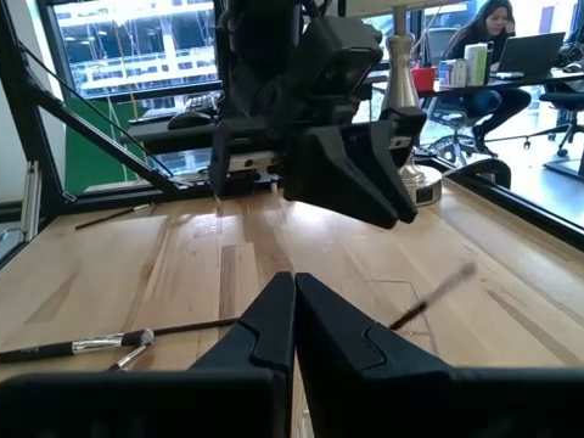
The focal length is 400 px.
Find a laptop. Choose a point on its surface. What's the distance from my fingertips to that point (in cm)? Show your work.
Where the fingertips would meet: pixel (300, 287), depth ≈ 10.9 cm
Laptop: pixel (528, 56), depth ≈ 253.7 cm
Forward = object depth - fingertip depth = 253.7 - 10.9 = 242.8 cm
Right of the fingertips ≈ 171.8 cm
Down from the fingertips ≈ -108.0 cm
Total distance = √(forward² + right² + down²) = √(242.8² + 171.8² + (-108.0)²) = 316.4 cm
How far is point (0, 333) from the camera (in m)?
0.41
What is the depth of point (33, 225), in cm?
67.2
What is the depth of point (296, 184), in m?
0.28
